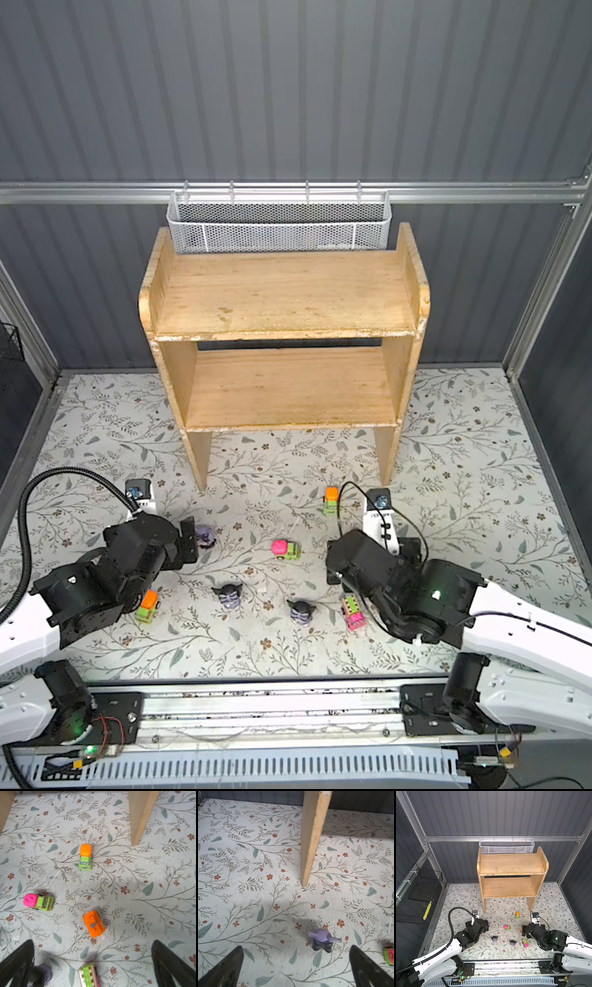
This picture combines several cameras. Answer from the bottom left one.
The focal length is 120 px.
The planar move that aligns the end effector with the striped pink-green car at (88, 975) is 0.6cm left and 12.2cm down.
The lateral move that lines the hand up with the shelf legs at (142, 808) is 9.3cm right.
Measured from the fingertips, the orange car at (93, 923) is 11.9cm away.
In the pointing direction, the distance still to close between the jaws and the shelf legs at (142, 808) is 18.4cm.
